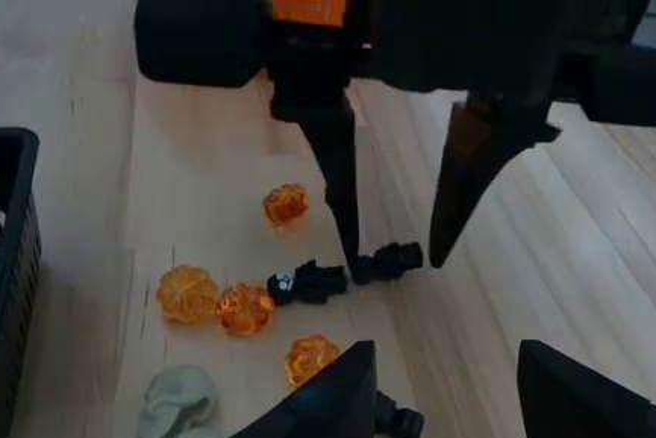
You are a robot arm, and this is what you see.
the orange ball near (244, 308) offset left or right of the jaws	2.9 inches left.
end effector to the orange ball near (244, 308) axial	3.5 inches.
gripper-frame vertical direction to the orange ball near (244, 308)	Down.
